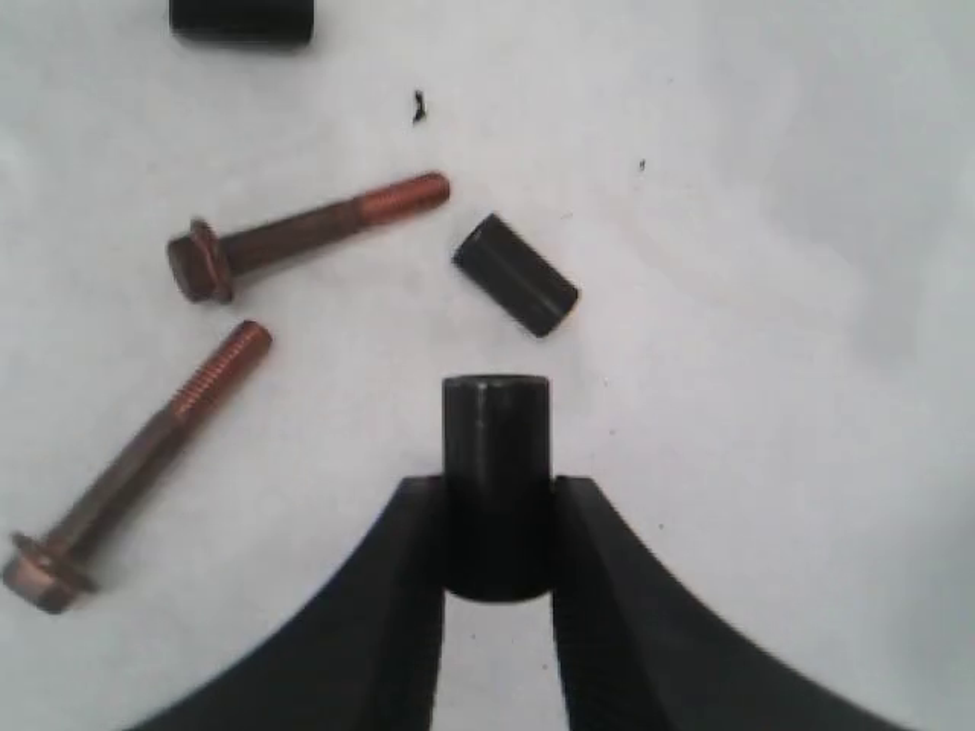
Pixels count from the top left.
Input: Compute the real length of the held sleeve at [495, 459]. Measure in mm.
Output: 32 millimeters
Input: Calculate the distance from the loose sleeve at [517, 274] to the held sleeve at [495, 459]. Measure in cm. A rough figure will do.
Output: 11 centimeters
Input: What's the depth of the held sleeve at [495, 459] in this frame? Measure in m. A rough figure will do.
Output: 0.11 meters
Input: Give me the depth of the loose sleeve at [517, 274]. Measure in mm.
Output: 213 millimeters
